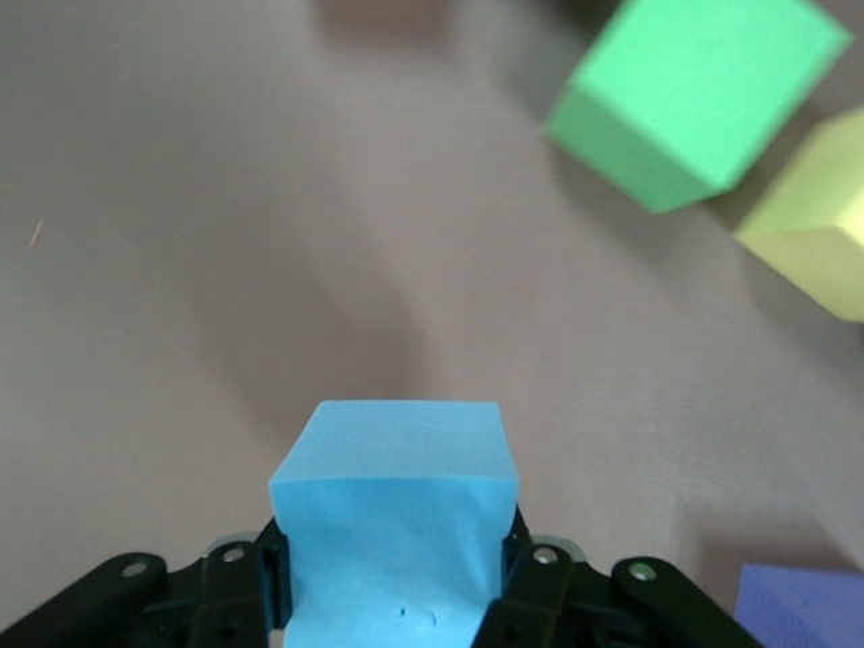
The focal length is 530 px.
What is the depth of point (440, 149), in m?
0.23
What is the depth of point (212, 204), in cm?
23.1
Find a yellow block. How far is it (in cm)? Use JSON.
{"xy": [805, 226], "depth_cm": 18.4}
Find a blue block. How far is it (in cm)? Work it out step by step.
Pixel: (394, 492)
Opposite edges: (278, 524), (510, 524)
Span in the image = 510 - 278 = 232 px
Real span ≈ 5.2 cm
Depth = focal length * real span / span in the image = 530 * 5.2 / 232 = 11.9 cm
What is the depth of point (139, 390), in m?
0.24
